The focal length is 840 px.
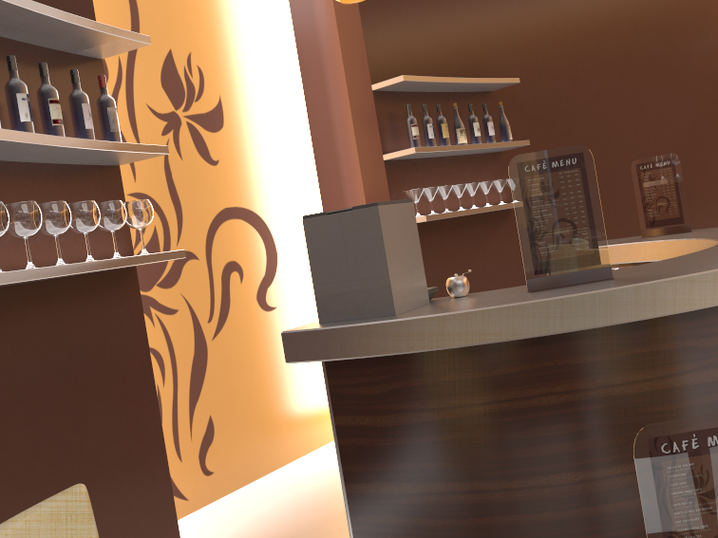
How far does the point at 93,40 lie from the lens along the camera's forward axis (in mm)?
3118

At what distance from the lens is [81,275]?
3.13 meters

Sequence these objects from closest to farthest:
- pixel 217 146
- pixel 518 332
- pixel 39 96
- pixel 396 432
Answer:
pixel 518 332 < pixel 396 432 < pixel 39 96 < pixel 217 146

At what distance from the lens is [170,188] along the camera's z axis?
475 cm

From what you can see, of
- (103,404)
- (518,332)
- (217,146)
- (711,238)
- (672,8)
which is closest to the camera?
(518,332)

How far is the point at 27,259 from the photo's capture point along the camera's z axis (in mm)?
2851

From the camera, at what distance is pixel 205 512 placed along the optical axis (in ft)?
15.0

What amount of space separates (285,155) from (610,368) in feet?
12.1

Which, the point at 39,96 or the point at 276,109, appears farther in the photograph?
the point at 276,109

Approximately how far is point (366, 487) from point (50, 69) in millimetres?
1924

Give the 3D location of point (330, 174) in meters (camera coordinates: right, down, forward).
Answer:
(-0.22, -0.73, 6.42)

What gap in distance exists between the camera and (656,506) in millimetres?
1237

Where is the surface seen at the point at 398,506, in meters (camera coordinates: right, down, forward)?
(0.11, 0.69, 2.49)

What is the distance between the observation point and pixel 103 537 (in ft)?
10.00

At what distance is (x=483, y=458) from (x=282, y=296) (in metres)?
3.22

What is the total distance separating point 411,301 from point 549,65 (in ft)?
14.7

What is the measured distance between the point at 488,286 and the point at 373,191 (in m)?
1.18

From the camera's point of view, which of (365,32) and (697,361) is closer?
(697,361)

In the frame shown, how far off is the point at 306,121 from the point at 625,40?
9.51 ft

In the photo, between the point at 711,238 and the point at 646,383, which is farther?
the point at 711,238

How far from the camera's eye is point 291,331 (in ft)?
8.33

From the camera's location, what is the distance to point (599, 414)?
237 centimetres

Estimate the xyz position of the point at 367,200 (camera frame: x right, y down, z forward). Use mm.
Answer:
(51, -440, 5412)
